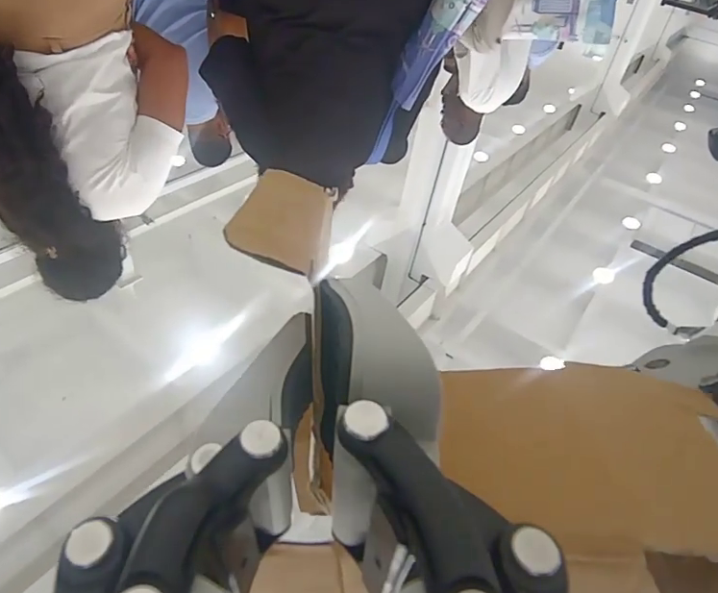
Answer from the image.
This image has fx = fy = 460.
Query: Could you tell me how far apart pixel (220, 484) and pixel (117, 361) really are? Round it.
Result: 462 cm
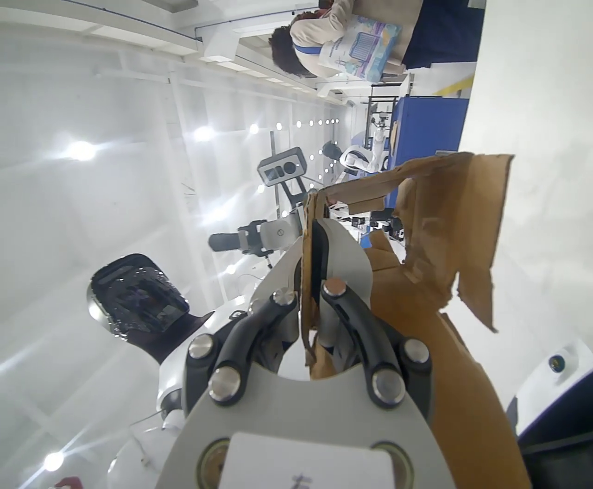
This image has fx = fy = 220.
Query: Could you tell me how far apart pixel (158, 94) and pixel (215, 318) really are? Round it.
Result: 475 cm
